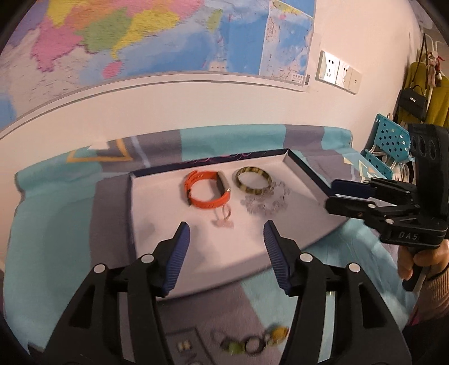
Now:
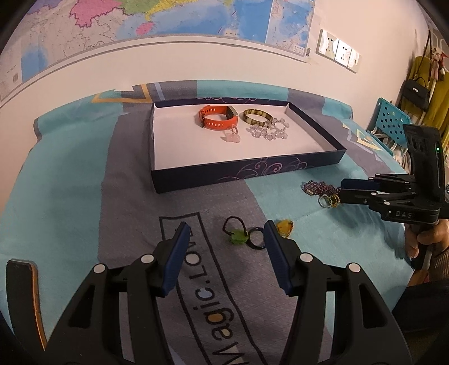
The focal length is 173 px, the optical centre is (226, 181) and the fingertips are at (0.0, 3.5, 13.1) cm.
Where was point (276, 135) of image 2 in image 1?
[275, 208]
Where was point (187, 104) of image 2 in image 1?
[170, 170]
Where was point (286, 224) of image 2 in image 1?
[281, 332]
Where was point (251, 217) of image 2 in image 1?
[247, 327]
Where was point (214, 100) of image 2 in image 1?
[201, 162]
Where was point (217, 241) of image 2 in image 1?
[216, 353]
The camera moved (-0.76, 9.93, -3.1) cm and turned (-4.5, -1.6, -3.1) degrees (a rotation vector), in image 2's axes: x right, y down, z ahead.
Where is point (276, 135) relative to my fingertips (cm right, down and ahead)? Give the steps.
In image 1: (275, 208)
Lens distortion: small
Without the rotation = (275, 208) rotated by (4.5, 1.6, 3.1) degrees = (279, 197)
Parallax in y = 197 - 135 = 62 px
Pixels from centre = 197 - 181 = 16 px
Depth = (focal length × move down - pixels from centre × move ahead) / parallax = (173 × 9.93 - 16 × (-3.1)) / 62 = (1717.89 - (-49.6)) / 62 = 1767.49 / 62 = 28.5 cm
Right of the camera ≈ 8.8 cm
Down from the camera ≈ -7.9 cm
From the fingertips = (right, down, depth) - fingertips = (8.8, -7.9, 28.5) - (0.0, 3.5, 13.1) = (8.8, -11.4, 15.4) cm
Between the fingers? no
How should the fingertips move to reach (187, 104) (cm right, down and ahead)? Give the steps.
In image 1: (170, 170)
Lens distortion: too large to triangulate
Depth ≈ 28.8 cm
Right of the camera ≈ -7.2 cm
Down from the camera ≈ -14.0 cm
From the fingertips = (right, down, depth) - fingertips = (-7.2, -14.0, 28.8) - (0.0, 3.5, 13.1) = (-7.2, -17.5, 15.7) cm
Between the fingers? no
